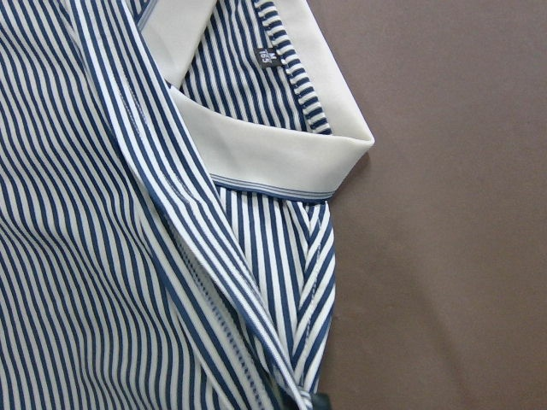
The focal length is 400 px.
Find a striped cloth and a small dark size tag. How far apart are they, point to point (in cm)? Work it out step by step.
Striped cloth: pixel (162, 288), depth: about 22.1 cm
Small dark size tag: pixel (267, 57), depth: about 23.8 cm
Offset in the image plane: about 14.7 cm
Depth offset = 23.8 - 22.1 = 1.7 cm
Distance = sqrt(offset in the image plane^2 + depth offset^2) = sqrt(14.7^2 + 1.7^2) = 14.8 cm
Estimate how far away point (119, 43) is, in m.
0.24
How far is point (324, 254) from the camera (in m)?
0.22
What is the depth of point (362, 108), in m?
0.23
